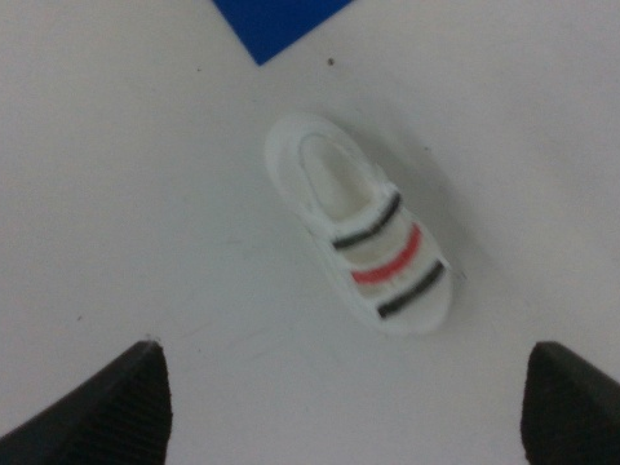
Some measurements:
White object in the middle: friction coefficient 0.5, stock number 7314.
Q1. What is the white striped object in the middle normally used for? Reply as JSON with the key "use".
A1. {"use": "wearing on a foot"}

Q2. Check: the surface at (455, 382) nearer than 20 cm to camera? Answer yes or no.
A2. no

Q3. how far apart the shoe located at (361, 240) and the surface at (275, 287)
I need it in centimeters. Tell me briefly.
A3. 6.5 cm or so.

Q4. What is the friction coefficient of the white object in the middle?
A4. It is 0.5

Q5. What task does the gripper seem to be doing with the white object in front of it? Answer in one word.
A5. Grasping

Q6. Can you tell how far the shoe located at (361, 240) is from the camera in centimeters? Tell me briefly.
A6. Maybe 28.0 cm.

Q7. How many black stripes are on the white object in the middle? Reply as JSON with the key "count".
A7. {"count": 2}

